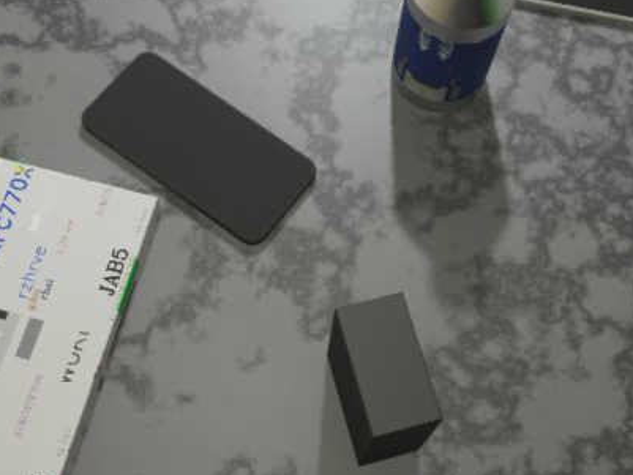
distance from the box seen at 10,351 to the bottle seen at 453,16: 323 mm.
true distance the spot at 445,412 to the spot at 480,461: 36 mm.
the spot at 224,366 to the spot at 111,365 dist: 68 mm.
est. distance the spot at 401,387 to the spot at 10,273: 248 mm.
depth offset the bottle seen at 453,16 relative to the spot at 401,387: 75 mm.
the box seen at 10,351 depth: 561 mm.
